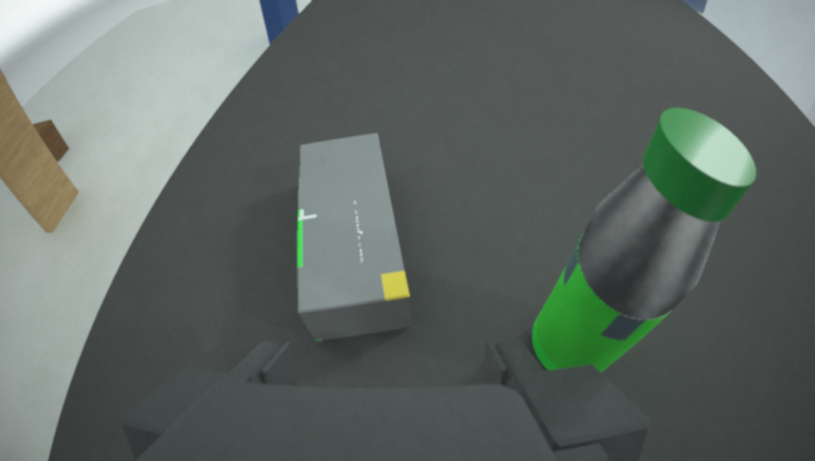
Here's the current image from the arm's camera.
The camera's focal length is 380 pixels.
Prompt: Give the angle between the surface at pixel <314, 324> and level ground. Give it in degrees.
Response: 90 degrees.

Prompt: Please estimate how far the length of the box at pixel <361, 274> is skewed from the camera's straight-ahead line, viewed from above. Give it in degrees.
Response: 7 degrees.

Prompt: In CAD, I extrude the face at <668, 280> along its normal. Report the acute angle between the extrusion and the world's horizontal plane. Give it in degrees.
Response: 17 degrees.

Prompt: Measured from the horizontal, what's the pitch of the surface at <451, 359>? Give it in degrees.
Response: 0 degrees.

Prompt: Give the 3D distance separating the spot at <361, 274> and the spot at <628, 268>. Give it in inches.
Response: 4 in.

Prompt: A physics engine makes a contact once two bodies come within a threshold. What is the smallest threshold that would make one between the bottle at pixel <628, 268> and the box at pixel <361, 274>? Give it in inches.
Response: 2 in.

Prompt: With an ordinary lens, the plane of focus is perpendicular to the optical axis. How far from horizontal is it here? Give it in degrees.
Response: 38 degrees.

